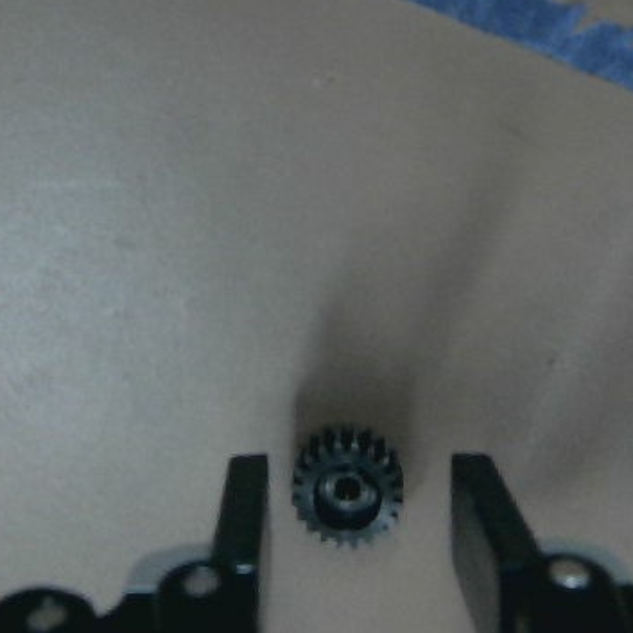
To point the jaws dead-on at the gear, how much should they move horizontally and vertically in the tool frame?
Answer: For a straight-on approach to the gear, shift the end effector 2 millimetres left and 7 millimetres up.
